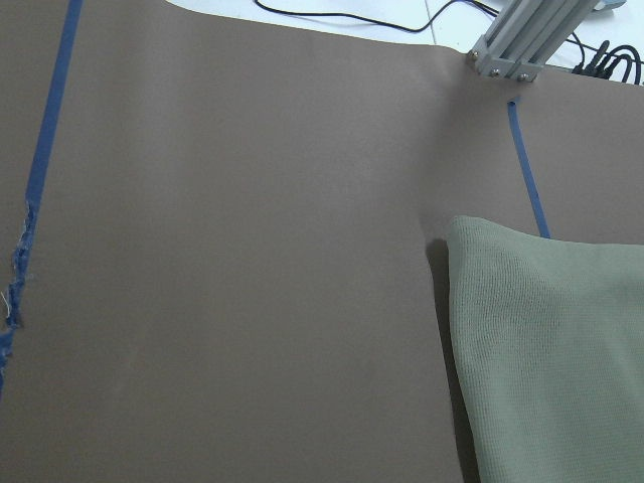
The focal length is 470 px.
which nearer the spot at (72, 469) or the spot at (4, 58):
spot at (72, 469)
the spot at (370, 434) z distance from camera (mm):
300
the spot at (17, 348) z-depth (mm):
270
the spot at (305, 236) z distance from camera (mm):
348
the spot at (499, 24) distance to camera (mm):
436
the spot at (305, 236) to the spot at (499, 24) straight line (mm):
281
